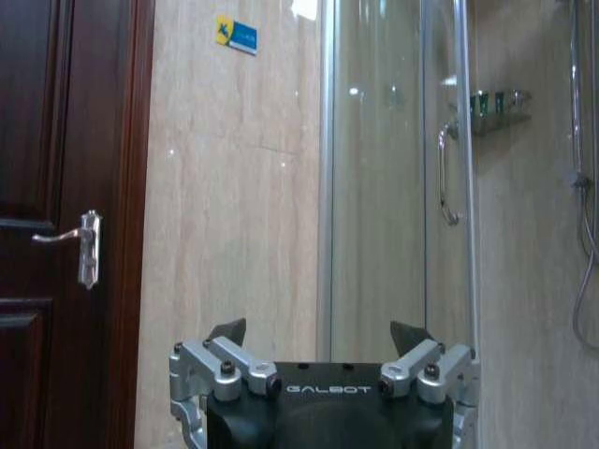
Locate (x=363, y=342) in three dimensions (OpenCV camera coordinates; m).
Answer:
(0.167, 0.234, 0.828)

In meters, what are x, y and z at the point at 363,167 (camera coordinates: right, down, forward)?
(0.178, -0.132, 0.884)

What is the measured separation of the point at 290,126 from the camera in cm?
97.1

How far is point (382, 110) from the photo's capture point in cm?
82.1

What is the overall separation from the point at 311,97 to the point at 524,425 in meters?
1.272

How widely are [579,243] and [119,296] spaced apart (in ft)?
4.895

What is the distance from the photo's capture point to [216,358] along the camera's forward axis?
15.3 cm

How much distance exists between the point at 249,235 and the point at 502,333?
1.141 meters

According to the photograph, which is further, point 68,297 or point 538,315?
point 538,315

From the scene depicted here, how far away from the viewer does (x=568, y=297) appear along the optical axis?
3.653 ft

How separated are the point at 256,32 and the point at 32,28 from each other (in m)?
0.565

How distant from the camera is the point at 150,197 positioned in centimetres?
77.4

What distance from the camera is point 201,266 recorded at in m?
0.822

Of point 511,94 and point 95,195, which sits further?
point 511,94

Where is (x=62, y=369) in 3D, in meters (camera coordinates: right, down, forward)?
(-0.595, 0.262, 0.750)

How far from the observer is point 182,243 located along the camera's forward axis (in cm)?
80.4

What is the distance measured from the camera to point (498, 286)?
52.27 inches

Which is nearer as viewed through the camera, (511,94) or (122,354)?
(122,354)

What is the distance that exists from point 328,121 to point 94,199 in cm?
69.9

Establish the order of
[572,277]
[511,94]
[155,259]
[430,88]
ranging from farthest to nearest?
[511,94]
[572,277]
[155,259]
[430,88]

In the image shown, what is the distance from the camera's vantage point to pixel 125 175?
738 mm

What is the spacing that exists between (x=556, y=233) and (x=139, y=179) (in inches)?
56.83

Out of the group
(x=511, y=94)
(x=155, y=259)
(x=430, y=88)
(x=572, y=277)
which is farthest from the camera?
(x=511, y=94)
